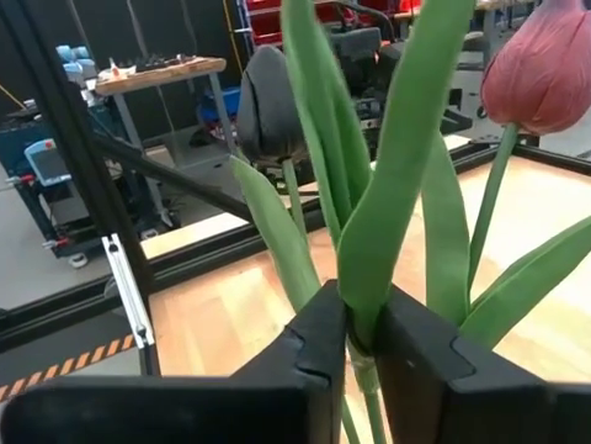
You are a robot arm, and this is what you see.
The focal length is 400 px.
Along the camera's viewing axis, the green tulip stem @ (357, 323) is 9 cm out.
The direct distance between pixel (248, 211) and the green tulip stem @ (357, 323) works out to 52 cm.
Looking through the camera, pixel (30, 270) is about 250 cm away.
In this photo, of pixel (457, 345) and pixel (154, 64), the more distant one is pixel (154, 64).
